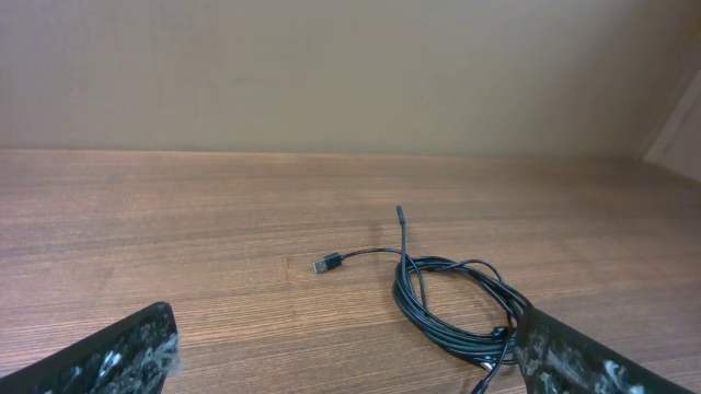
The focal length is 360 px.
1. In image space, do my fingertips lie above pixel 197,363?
Yes
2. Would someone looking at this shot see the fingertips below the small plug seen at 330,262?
Yes
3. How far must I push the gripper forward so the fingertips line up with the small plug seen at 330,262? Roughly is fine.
About 23 cm
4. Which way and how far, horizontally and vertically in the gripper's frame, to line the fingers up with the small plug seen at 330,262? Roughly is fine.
2 cm to the left, 15 cm down
